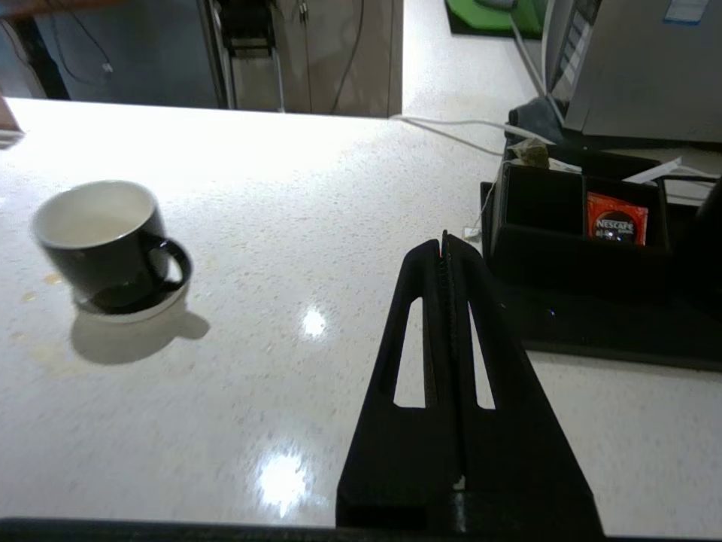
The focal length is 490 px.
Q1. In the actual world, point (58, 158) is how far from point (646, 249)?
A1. 64.5 centimetres

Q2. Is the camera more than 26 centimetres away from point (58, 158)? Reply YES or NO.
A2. YES

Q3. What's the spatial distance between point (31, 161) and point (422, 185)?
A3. 46.0 centimetres

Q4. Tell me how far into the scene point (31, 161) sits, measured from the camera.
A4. 60.0 centimetres

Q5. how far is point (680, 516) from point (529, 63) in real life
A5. 67.1 centimetres

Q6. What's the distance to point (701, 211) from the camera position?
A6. 41.7 centimetres

